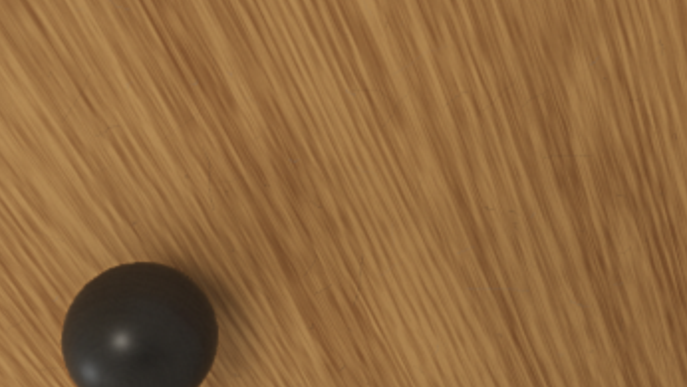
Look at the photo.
<question>Depth estimate for the ball at pixel (139,338), please. Use centimetres. Format: JSON</question>
<answer>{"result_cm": 16.3}</answer>
<question>What's the camera's distance to pixel (531,143)? Use centimetres. Format: JSON</question>
<answer>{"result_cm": 18.7}</answer>
<question>If I'm looking through this camera, how far away is pixel (90,193)? Use centimetres. Format: JSON</question>
<answer>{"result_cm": 18.7}</answer>
<question>Pixel (211,153) or pixel (586,372), which one's closer? Format: JSON</question>
<answer>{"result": "pixel (211,153)"}</answer>
<question>Estimate the camera's range to pixel (493,330). Use centimetres. Format: JSON</question>
<answer>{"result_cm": 20.9}</answer>
<question>Now find how far pixel (493,330) is from the ball at pixel (139,338). Use centimetres. Format: JSON</question>
<answer>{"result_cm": 10.4}</answer>
